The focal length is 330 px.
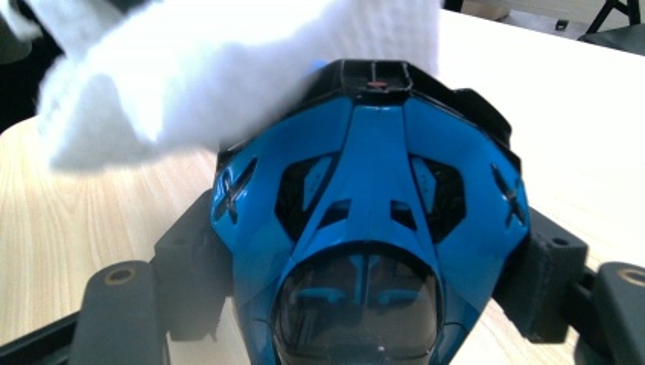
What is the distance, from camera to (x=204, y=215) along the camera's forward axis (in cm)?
7.7

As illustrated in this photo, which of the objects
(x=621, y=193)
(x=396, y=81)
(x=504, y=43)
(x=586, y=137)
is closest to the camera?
(x=396, y=81)

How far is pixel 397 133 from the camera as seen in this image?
0.199 feet

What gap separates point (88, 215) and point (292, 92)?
297 mm

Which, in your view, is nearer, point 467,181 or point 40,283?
point 467,181

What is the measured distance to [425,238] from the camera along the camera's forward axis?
0.07 m

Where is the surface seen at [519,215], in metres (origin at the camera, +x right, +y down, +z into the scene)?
(0.042, 0.007, 0.069)

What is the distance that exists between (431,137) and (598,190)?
234 millimetres

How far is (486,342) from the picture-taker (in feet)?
0.56

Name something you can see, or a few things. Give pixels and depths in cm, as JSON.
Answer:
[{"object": "toy car", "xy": [365, 228], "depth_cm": 6.5}]

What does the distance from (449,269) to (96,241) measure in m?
0.28

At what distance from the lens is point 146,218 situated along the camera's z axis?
0.27m

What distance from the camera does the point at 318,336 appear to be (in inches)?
2.79

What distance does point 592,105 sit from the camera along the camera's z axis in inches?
11.23

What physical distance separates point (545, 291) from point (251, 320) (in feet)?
0.21

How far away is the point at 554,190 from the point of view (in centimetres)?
22.9

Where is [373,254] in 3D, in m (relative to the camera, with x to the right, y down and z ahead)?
(0.010, 0.014, 0.066)

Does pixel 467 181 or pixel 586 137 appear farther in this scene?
pixel 586 137
